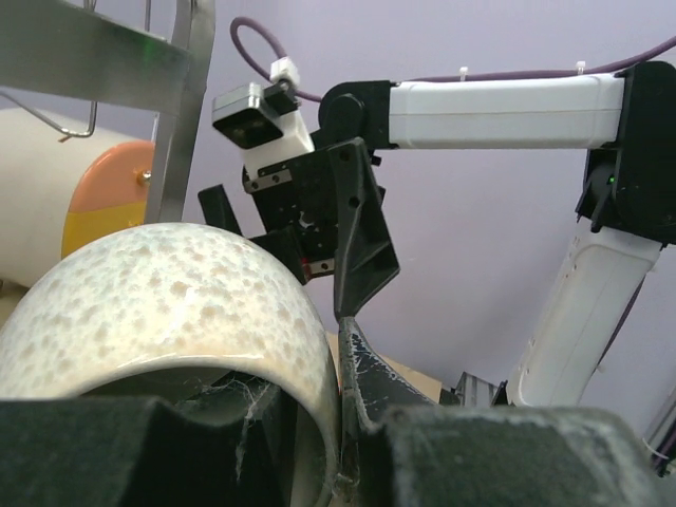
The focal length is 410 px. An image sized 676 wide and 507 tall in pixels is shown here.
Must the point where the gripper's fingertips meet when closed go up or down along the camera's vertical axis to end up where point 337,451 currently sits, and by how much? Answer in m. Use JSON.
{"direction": "down", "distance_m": 0.023}

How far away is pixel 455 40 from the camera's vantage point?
608 mm

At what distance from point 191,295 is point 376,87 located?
12.16 inches

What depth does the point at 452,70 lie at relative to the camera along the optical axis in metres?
0.62

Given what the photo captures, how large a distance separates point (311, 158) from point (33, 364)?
0.24 meters

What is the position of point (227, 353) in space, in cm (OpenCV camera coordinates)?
(-2.4, 2.0, 8.4)

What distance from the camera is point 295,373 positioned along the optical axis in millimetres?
93

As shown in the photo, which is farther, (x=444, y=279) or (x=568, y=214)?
(x=444, y=279)

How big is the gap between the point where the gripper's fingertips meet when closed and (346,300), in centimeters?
10.6

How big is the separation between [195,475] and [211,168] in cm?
80.5

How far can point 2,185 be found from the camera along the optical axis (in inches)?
18.28

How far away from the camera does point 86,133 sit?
19.58 inches

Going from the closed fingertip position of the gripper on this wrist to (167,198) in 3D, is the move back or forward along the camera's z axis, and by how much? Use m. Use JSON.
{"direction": "forward", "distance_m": 0.073}

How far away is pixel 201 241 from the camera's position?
10.7 centimetres

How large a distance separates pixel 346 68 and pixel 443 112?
0.38 metres

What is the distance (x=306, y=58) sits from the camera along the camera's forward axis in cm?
68.3

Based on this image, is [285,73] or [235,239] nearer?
[235,239]

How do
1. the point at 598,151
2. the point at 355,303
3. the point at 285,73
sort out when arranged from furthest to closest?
the point at 598,151, the point at 285,73, the point at 355,303

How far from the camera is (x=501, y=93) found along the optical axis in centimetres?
33.2

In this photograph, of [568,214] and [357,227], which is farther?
[568,214]

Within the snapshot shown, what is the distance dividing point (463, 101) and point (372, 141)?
82mm

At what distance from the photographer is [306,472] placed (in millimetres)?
113

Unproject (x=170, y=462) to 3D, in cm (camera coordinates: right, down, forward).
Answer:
(-1.7, 2.0, 3.9)

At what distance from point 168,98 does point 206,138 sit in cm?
63.2

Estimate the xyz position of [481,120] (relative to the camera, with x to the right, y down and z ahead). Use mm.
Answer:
(115, -114, 342)

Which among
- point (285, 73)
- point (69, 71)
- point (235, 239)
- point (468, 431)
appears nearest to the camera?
point (468, 431)

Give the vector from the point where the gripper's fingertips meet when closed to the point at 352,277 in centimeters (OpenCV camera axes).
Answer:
(1.4, -1.2, 11.8)
